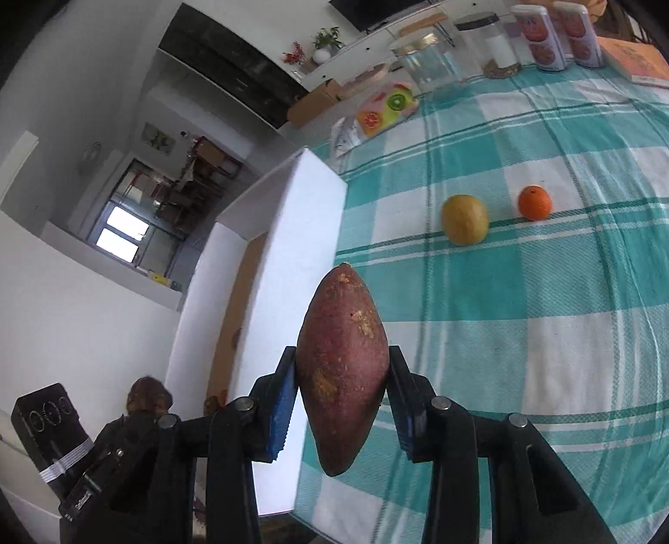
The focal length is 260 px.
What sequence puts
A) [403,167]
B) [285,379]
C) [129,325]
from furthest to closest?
[129,325]
[403,167]
[285,379]

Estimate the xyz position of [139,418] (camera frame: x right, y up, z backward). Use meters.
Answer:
(-0.123, -0.088, -0.111)

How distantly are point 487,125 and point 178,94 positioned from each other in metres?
4.735

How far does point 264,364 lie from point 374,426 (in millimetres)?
125

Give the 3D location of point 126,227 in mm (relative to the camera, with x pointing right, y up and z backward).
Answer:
(-4073, 927, -3952)

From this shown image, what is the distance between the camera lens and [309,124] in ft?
8.387

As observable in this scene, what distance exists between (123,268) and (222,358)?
9.809 feet

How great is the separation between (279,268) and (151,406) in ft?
0.648

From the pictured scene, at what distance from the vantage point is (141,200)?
411.4 cm

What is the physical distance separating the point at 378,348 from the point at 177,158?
5349 mm

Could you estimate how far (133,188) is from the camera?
3.981 meters

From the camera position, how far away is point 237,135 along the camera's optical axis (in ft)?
12.559

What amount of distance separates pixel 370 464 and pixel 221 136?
180.65 inches

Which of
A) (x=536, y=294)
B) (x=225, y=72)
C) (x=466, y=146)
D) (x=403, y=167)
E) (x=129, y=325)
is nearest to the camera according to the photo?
(x=536, y=294)

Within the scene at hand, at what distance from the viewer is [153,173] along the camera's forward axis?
426.7 cm

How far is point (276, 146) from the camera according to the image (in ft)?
9.818

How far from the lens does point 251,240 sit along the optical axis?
1.927ft

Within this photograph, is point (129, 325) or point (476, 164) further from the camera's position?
point (129, 325)

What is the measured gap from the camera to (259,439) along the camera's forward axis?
0.067 meters

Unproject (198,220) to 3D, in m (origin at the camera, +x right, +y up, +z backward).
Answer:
(-2.515, 0.980, -4.353)

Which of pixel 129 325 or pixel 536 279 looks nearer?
pixel 536 279

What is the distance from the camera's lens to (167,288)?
109.12 inches

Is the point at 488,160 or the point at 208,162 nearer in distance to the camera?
the point at 488,160
